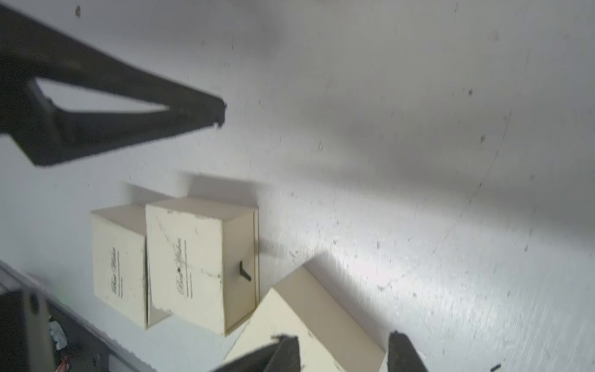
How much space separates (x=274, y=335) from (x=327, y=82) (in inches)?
5.71

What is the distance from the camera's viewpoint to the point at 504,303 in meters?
0.14

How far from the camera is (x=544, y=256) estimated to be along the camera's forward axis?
0.440 feet

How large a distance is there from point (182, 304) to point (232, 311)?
3.8 centimetres

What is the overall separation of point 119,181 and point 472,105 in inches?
11.44

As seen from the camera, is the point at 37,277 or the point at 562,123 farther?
the point at 37,277

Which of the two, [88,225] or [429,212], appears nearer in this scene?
[429,212]

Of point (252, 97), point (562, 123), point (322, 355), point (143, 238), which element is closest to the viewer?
point (562, 123)

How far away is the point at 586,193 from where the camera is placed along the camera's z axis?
0.408 ft

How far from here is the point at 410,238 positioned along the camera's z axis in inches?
6.38

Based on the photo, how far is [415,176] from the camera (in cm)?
15.7

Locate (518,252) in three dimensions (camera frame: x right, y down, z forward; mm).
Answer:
(110, 31, 139)

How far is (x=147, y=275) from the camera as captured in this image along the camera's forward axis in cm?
23.3

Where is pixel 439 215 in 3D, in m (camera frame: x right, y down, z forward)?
(0.078, 0.015, 0.154)

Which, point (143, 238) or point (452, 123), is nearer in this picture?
point (452, 123)

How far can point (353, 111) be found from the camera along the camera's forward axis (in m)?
0.17

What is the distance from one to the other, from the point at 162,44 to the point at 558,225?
280 mm

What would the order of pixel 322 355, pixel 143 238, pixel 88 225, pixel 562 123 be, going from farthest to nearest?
pixel 88 225 > pixel 143 238 > pixel 322 355 > pixel 562 123

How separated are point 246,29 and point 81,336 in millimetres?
371

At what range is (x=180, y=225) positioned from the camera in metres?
0.20

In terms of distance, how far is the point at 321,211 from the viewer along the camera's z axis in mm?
186

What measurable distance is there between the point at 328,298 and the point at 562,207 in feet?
0.43

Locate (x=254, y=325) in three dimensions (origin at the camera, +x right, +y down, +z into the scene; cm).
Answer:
(-2.6, 8.0, 18.1)
